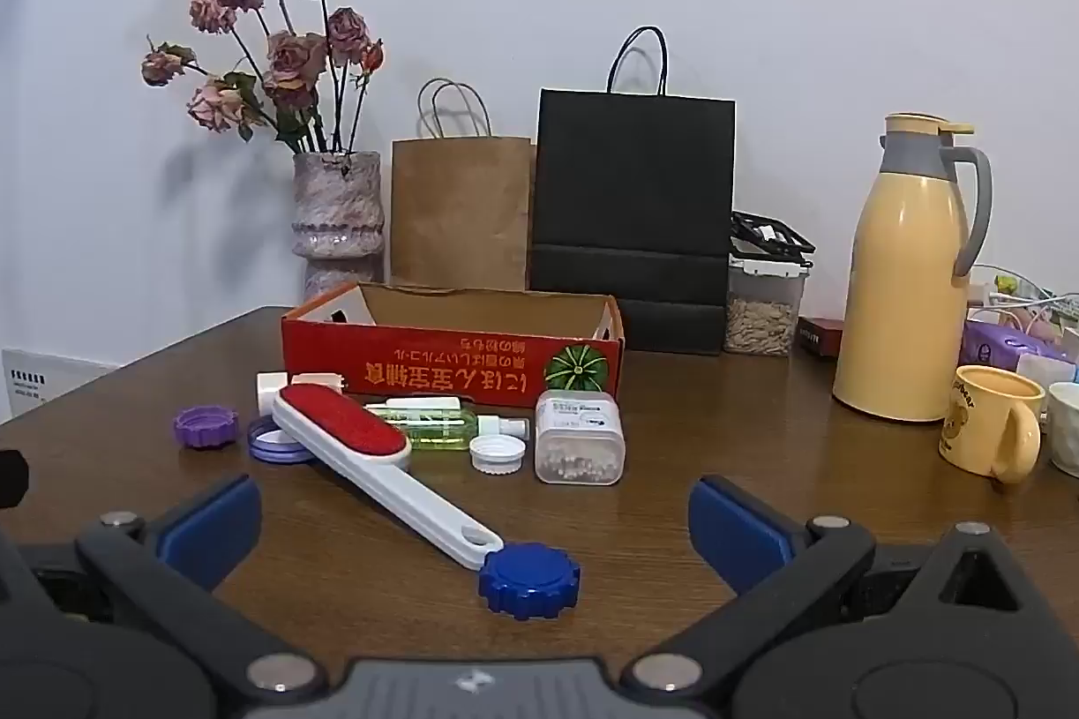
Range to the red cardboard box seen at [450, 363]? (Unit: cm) 61.3 cm
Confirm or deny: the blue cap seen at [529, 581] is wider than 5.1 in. no
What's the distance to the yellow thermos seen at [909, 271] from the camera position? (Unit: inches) 21.6 in
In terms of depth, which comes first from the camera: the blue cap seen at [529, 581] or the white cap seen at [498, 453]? the blue cap
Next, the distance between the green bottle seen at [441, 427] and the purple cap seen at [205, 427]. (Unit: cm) 18.9 cm
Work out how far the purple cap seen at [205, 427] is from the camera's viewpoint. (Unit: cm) 48.5 cm
